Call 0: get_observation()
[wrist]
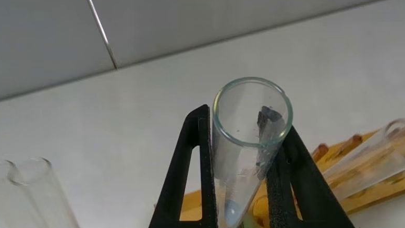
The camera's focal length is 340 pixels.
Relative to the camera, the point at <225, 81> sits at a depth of 357 mm.
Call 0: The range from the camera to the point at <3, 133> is 334 mm.
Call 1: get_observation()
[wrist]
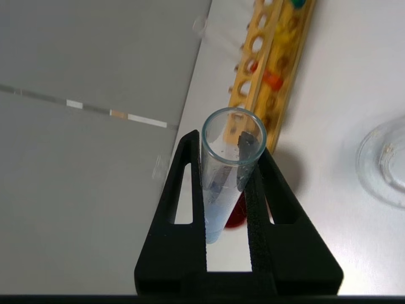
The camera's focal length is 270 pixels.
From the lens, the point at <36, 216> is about 407 mm away.
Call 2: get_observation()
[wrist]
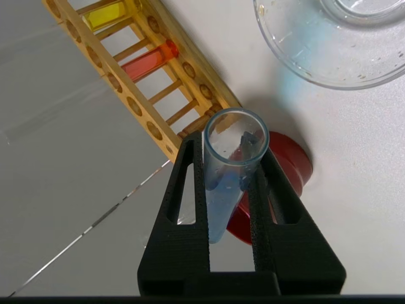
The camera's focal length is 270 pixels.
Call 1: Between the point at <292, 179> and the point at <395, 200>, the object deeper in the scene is the point at <292, 179>.
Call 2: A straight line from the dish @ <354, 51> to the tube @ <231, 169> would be 124 mm long.
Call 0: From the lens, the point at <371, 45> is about 377 mm away.
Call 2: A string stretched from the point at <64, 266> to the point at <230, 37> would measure 385 mm.
